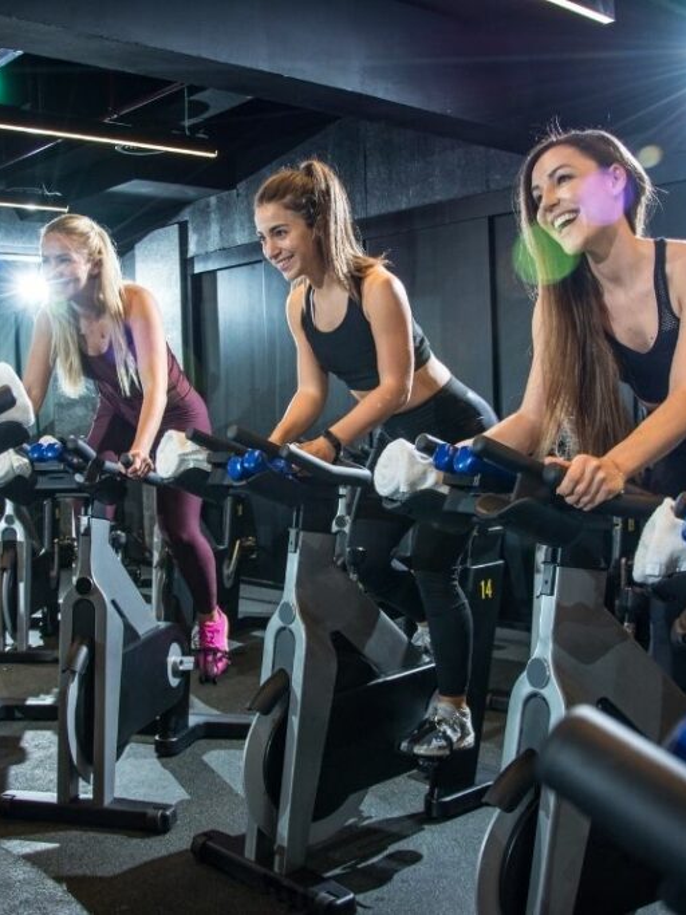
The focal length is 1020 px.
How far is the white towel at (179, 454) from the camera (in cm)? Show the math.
Endpoints: (153, 465), (210, 465)
Real size ≈ 15.8 cm
Size in pixels = 210 - 153 = 57 px
Distance = focal length × real size / size in pixels = 1020 × 15.8 / 57 = 282.7 cm
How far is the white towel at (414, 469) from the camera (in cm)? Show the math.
Endpoints: (372, 473), (442, 473)
Real size ≈ 13.5 cm
Size in pixels = 442 - 372 = 70 px
Distance = focal length × real size / size in pixels = 1020 × 13.5 / 70 = 196.7 cm
